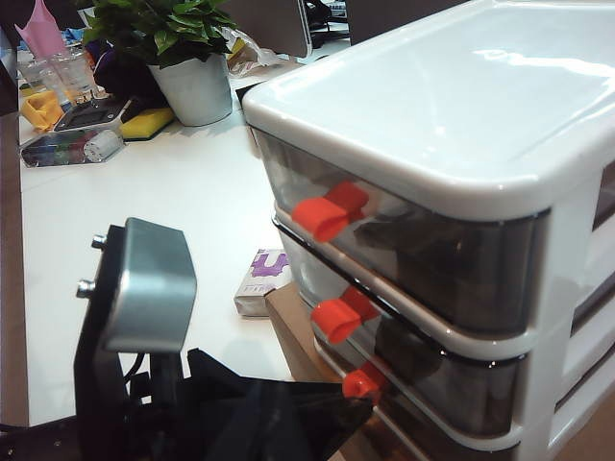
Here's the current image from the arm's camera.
Operator: Along the viewing direction, how far away is the spot at <58, 306> (centimetres)?
Robot: about 49.8 cm
Operator: Estimate how far from the lens the spot at <243, 64> is. Give it in centimetres.
Robot: about 111.8 cm
Operator: is the spot at <526, 184> more distant from the lens than the spot at <49, 224>
Answer yes or no.
Robot: no
Operator: Judging by depth only, is the spot at <307, 36> nearer to the viewer than the spot at <454, 51>? Answer yes or no.
Robot: no
